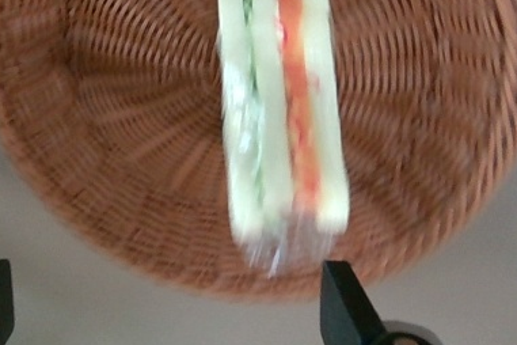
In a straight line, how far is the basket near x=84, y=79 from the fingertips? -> 19.5 centimeters.
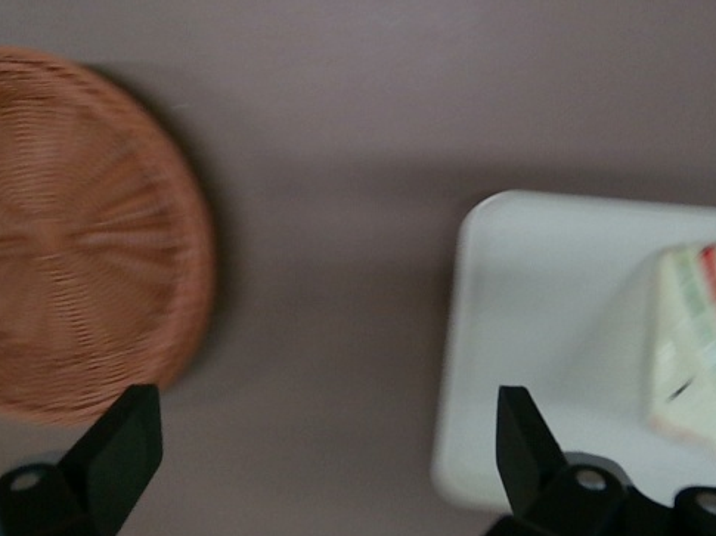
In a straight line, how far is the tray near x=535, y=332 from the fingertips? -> 32.0 centimeters.
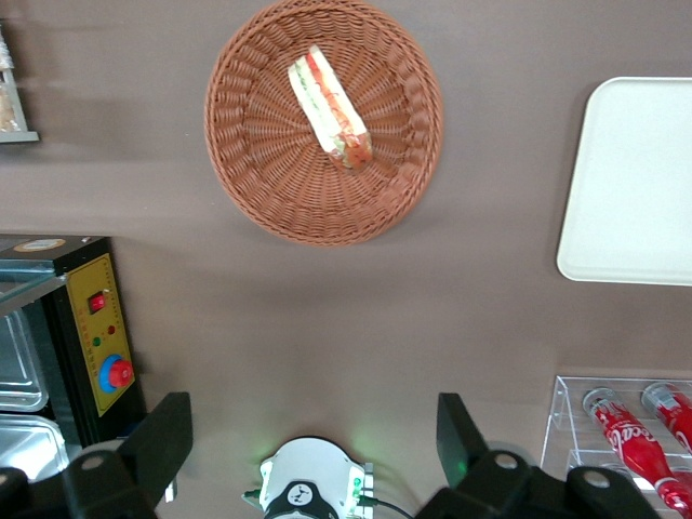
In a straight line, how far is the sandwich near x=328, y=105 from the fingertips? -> 37.4 centimeters.
